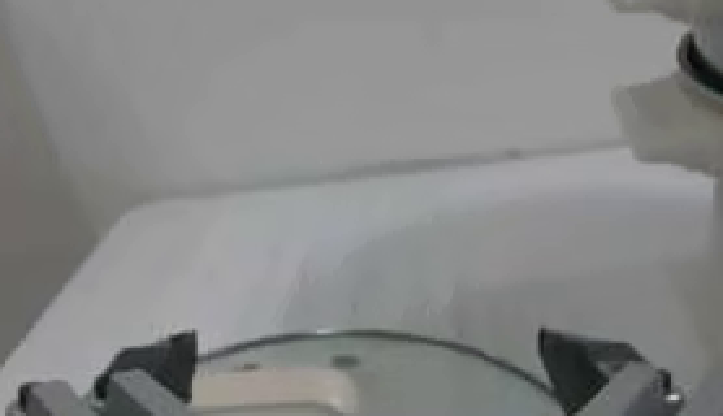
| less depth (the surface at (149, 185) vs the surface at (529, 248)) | the surface at (529, 248) |
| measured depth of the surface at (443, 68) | 0.704 meters |
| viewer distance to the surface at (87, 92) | 0.741 meters |
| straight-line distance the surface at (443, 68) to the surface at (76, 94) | 0.321 meters |
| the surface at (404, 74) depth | 0.709 meters |
